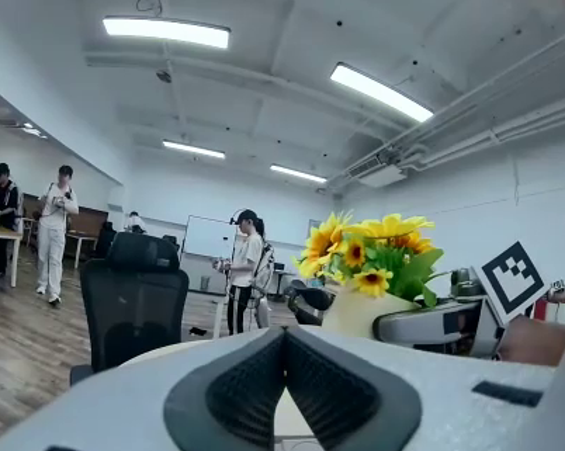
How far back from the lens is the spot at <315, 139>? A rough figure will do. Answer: I'd say 166 in.
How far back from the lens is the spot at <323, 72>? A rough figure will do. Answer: I'd say 102 in.
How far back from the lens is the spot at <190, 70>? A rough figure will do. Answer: I'd say 100 in.
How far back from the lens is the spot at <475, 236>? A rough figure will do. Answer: I'd say 97 in.
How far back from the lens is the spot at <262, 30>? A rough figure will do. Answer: I'd say 81 in.
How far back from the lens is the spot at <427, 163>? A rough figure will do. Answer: I'd say 117 in.
